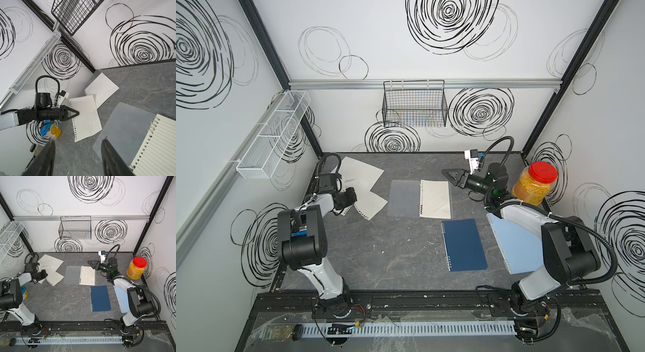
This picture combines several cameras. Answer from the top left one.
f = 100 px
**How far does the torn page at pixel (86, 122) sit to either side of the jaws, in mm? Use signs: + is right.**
40

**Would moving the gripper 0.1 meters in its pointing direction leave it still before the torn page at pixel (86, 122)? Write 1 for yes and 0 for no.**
1

